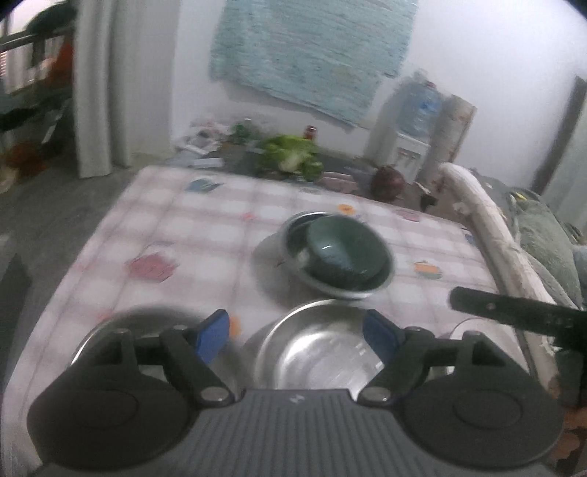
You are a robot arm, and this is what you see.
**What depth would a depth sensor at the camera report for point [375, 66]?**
The camera is 1.597 m from point [375, 66].

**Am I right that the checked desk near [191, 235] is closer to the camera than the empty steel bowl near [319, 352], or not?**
no

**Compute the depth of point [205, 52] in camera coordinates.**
It's roughly 1.512 m from the lens.

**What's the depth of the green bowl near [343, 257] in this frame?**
Looks like 0.364 m.

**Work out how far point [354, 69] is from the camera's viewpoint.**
The depth is 1.636 m.

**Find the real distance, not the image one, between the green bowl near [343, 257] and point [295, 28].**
It comes to 1.914 m.

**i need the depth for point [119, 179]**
About 1.287 m.

